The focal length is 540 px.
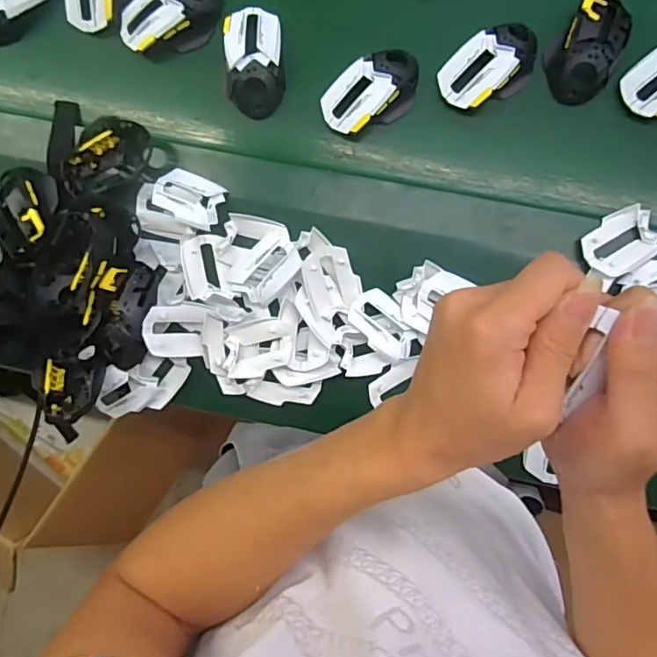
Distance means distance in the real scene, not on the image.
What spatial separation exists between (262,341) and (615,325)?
0.427m

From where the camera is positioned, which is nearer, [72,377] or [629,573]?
[629,573]

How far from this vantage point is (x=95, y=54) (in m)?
0.613

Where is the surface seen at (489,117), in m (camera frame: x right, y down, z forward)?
(0.180, -0.237, 0.579)

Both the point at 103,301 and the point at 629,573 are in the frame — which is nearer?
the point at 629,573

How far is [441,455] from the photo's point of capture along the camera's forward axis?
10.32 inches

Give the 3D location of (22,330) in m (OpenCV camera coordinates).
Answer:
(-0.342, 0.000, 0.610)

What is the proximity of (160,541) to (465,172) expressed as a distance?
47.2cm

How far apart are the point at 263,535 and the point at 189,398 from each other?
349 mm

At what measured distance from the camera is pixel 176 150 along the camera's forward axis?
24.55 inches

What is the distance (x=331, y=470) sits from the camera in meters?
0.292

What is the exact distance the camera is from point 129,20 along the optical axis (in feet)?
1.966

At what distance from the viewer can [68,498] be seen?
0.774 m

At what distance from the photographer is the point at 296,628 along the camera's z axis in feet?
0.998

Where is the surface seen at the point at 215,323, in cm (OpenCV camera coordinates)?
(-12.7, -0.8, 60.8)

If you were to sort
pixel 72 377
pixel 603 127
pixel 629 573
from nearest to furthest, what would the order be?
1. pixel 629 573
2. pixel 603 127
3. pixel 72 377

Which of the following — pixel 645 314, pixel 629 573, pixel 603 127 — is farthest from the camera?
pixel 603 127

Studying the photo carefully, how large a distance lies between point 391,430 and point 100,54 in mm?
583

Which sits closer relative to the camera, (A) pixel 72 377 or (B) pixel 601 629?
(B) pixel 601 629

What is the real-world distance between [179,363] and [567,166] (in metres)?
0.494

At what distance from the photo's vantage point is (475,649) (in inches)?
11.55

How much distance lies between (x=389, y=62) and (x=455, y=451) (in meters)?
0.463

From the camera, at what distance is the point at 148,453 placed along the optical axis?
0.811 m
